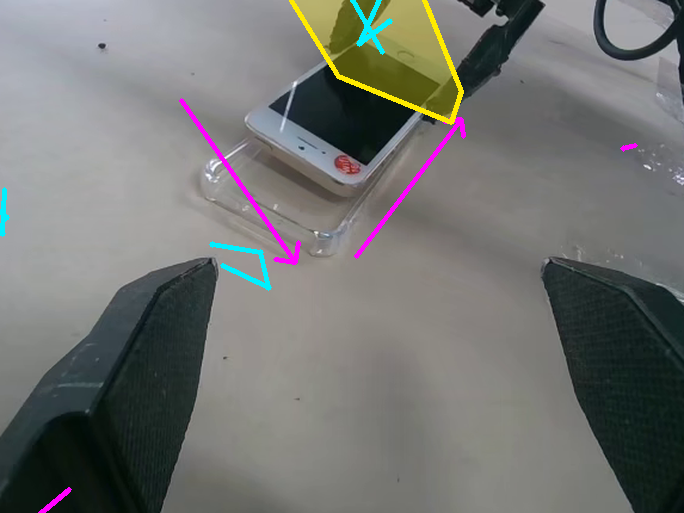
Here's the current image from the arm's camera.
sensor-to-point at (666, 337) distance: 7 centimetres.
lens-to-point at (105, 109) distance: 19 centimetres.
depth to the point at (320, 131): 21 centimetres.
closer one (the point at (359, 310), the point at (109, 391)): The point at (109, 391).
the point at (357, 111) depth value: 22 centimetres.
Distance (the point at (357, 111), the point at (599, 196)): 14 centimetres.
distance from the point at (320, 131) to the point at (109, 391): 17 centimetres.
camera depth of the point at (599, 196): 25 centimetres.
